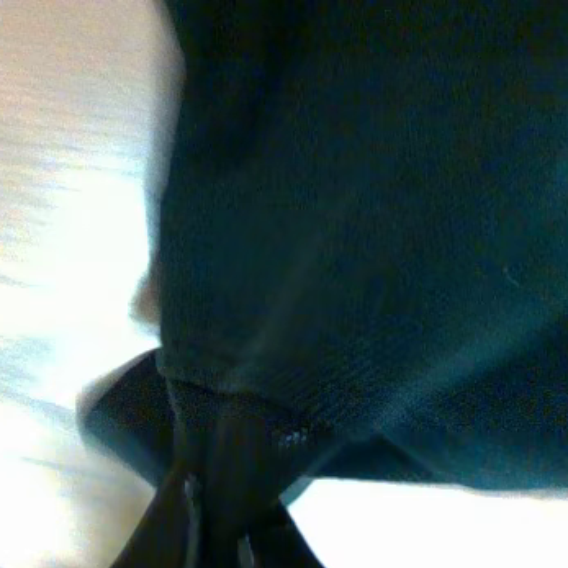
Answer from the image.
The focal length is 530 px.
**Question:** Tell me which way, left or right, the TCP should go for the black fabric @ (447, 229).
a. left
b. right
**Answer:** b

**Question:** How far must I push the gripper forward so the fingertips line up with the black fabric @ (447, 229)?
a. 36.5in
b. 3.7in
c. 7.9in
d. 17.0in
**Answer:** b

